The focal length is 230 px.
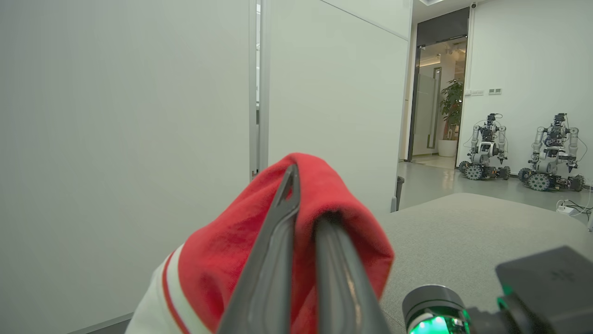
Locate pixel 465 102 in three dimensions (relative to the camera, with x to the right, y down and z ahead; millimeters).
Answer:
(2929, -990, 3851)

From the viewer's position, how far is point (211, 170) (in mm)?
805

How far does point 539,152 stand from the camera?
114.43 inches

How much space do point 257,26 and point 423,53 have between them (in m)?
4.843

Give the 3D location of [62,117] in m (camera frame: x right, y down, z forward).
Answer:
(-0.609, -0.109, 0.553)

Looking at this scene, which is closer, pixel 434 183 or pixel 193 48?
pixel 193 48

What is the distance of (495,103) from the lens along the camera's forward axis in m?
3.493

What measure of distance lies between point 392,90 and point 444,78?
4.190m

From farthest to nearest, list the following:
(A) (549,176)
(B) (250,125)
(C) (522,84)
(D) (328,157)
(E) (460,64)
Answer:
1. (E) (460,64)
2. (C) (522,84)
3. (A) (549,176)
4. (D) (328,157)
5. (B) (250,125)

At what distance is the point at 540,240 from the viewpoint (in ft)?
2.071

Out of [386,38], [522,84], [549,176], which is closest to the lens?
[386,38]

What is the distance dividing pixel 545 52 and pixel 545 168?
5.418 ft

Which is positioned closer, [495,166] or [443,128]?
[495,166]

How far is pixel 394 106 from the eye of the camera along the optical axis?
4.619 ft

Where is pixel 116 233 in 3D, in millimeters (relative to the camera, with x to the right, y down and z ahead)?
(-544, 222, 656)

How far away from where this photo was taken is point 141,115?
0.659 m

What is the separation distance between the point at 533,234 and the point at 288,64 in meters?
1.033

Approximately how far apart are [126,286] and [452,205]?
1.240m

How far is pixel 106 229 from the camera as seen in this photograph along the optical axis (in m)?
0.639

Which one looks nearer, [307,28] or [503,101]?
[307,28]

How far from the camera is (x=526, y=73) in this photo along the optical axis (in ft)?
10.315

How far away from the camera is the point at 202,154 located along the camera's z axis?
77.9cm

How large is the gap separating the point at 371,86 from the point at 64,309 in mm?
1521
